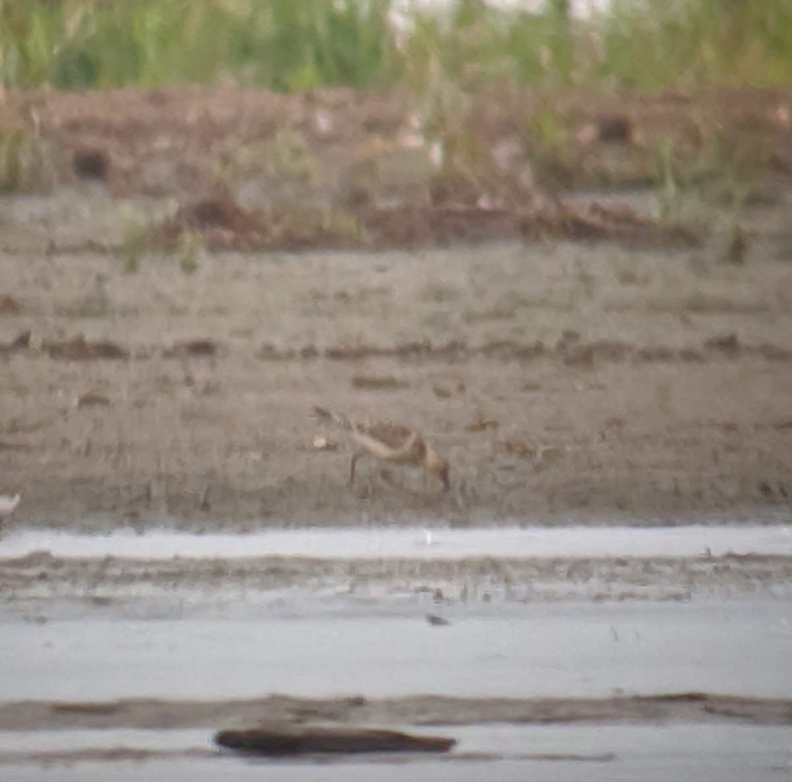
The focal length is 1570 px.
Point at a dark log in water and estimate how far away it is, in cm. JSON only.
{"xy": [324, 740], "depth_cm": 183.8}
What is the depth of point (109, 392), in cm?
192.1
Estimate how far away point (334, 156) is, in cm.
190.0
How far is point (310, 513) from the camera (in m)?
1.898
